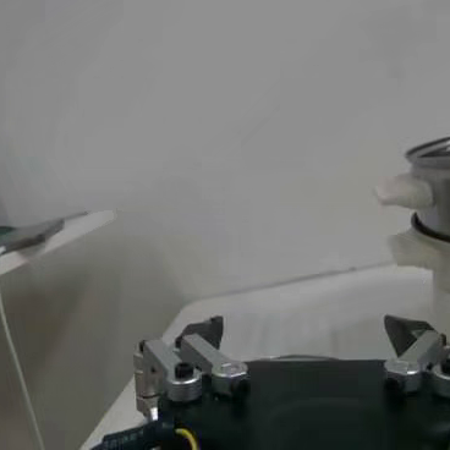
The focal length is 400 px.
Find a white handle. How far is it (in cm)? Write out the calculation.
Location: (406, 192)
Opposite edges: (374, 191), (431, 191)
Apparent size = 431 - 374 = 57 px
Physical size: about 5.4 cm
Distance from the camera = focal length * physical size / apparent size = 400 * 5.4 / 57 = 37.9 cm
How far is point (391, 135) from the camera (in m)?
0.688
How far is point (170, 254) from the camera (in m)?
0.769
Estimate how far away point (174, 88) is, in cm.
69.8
